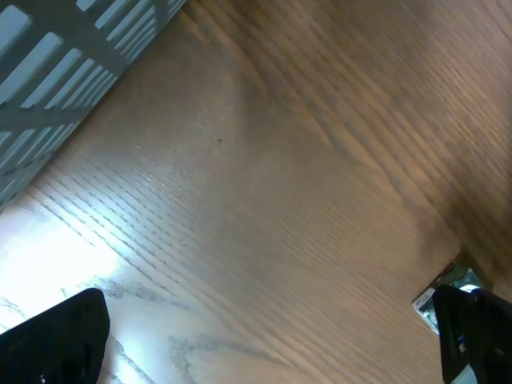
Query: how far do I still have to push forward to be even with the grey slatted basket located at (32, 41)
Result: 2 in
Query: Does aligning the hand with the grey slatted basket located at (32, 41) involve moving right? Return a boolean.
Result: False
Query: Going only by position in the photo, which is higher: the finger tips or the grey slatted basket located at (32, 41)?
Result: The grey slatted basket located at (32, 41)
